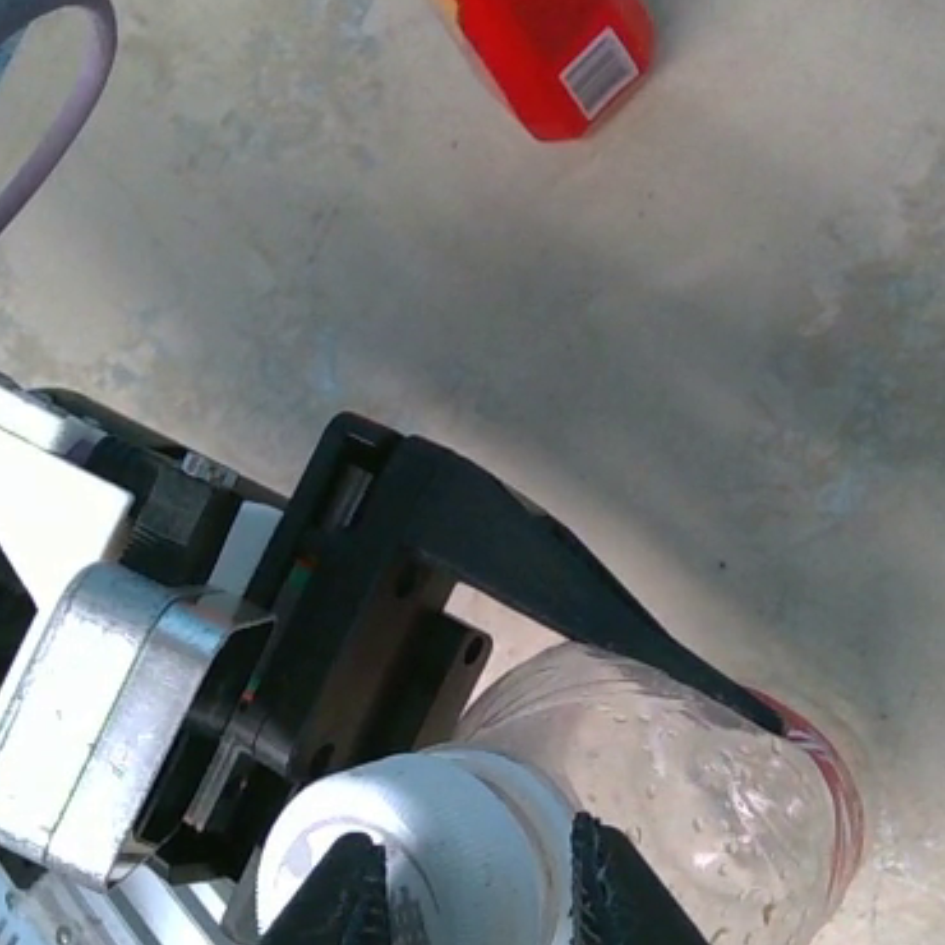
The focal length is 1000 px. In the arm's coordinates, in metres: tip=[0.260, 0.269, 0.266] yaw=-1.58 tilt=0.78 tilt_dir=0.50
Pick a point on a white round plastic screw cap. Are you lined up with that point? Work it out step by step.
White round plastic screw cap: at (466, 925)
Going straight down, the gripper lands at: (525, 867)
Offset right in the picture ≈ -0.005 m
Offset up in the picture ≈ -0.005 m
Picture right, in the arm's axes = (cos(yaw), sin(yaw)) = (cos(-1.58), sin(-1.58)) = (-0.009, -1.000)
Picture up, in the arm's axes = (-sin(yaw), cos(yaw)) = (1.000, -0.009)
Move = offset right × picture right + offset up × picture up = -0.005 × (-0.009, -1.000) + (-0.005) × (1.000, -0.009) = (-0.005, 0.005) m
Target = tip + move = (0.260, 0.269) + (-0.005, 0.005) = (0.255, 0.274) m
Distance to move = √((-0.005)² + 0.005²) = 0.007 m
Lined up (within 0.02 m)? 0.007 < 0.02, so yes
